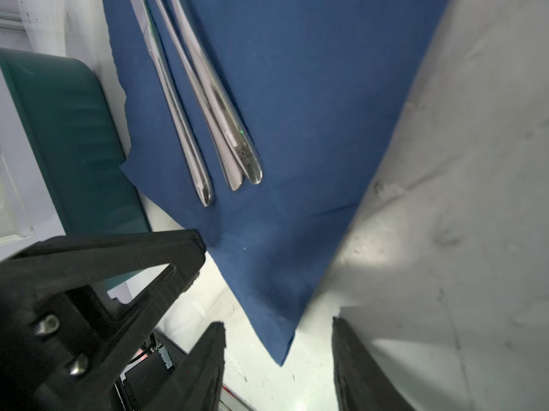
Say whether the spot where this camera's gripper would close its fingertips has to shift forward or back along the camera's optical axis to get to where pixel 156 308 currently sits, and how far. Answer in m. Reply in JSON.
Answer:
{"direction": "forward", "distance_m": 0.018}

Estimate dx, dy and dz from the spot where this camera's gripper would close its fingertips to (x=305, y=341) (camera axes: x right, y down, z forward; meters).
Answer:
(0.016, 0.016, 0.021)

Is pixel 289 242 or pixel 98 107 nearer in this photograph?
pixel 289 242

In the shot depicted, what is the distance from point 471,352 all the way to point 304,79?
0.086 m

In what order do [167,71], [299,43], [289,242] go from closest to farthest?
[299,43]
[289,242]
[167,71]

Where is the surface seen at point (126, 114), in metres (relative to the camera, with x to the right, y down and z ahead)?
(-0.120, -0.070, 0.186)

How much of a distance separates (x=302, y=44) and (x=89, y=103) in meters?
0.243

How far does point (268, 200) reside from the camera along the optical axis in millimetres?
97

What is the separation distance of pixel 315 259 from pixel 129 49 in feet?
0.563

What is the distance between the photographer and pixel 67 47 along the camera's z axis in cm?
29.4

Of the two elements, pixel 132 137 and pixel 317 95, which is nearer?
pixel 317 95

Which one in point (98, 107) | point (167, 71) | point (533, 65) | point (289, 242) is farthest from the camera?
point (98, 107)

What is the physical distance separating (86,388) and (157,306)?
0.116 ft

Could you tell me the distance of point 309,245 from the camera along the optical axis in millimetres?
86

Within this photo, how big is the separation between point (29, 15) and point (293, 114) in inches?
26.37

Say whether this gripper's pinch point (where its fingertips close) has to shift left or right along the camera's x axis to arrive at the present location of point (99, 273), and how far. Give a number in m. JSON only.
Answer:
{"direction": "left", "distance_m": 0.074}

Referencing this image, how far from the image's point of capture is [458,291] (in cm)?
6.2

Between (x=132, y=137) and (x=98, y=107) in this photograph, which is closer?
(x=132, y=137)

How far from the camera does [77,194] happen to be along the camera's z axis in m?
0.202

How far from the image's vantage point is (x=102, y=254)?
4.00 inches

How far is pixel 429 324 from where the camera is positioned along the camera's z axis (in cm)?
7.0

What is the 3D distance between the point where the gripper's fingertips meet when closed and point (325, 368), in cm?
3.8

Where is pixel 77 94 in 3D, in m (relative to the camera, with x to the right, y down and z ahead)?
(-0.180, -0.095, 0.209)

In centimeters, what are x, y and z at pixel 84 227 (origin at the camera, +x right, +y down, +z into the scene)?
(-16.6, 1.8, 20.4)

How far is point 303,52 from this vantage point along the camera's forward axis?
0.064m

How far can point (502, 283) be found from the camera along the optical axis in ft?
0.179

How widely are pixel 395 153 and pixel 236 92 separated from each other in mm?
62
